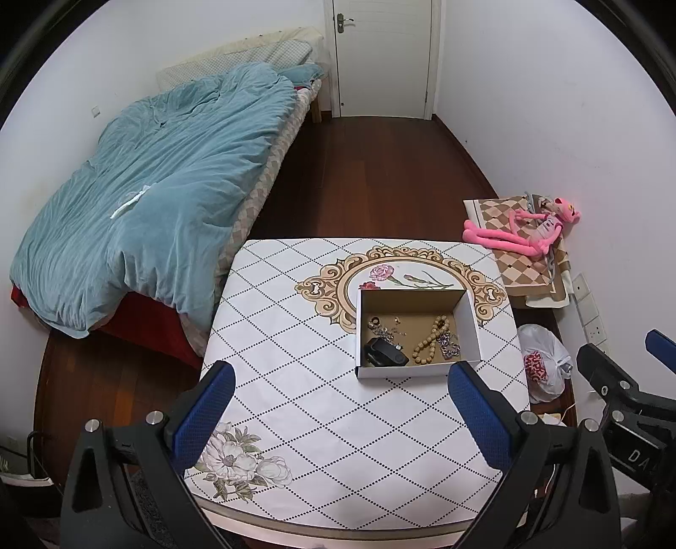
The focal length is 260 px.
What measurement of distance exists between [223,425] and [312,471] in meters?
0.157

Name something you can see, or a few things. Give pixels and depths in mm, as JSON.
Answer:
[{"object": "cardboard box", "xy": [471, 323], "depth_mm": 352}, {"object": "table", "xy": [321, 406], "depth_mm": 359}]

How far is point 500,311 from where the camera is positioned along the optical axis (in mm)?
426

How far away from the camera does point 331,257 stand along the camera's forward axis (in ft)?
1.686

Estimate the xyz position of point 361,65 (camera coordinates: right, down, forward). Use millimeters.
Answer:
(182, -1844, 1562)

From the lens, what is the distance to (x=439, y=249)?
20.28 inches

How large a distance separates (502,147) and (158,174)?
154.3 cm

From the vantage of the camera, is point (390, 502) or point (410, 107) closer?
point (390, 502)

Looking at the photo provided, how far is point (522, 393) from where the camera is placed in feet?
1.104

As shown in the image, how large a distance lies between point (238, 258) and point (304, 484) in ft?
1.472

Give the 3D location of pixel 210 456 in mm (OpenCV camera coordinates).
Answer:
(-205, 269, 308)

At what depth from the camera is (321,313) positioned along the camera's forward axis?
44.6 centimetres

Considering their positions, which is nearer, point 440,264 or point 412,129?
point 440,264

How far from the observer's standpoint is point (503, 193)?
1.128m

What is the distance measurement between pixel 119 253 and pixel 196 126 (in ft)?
2.685

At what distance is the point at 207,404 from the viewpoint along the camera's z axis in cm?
8.3

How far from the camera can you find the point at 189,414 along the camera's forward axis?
71 millimetres

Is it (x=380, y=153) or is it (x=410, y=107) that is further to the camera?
(x=410, y=107)
